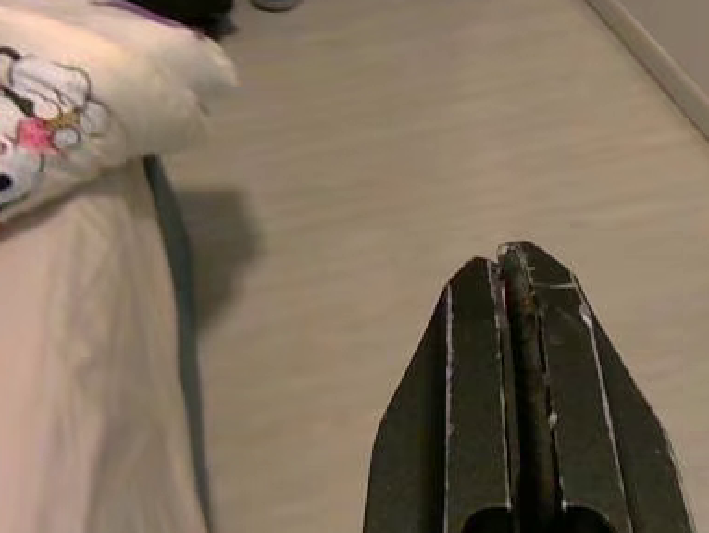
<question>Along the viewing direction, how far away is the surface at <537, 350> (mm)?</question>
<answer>About 80 millimetres.</answer>
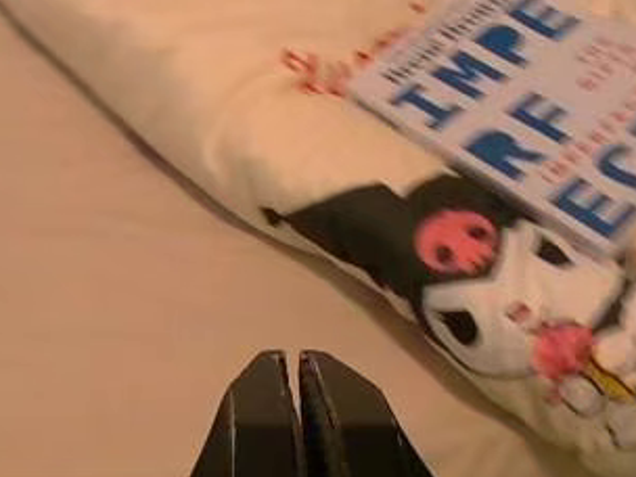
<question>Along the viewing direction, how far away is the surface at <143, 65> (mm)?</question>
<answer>About 497 millimetres.</answer>
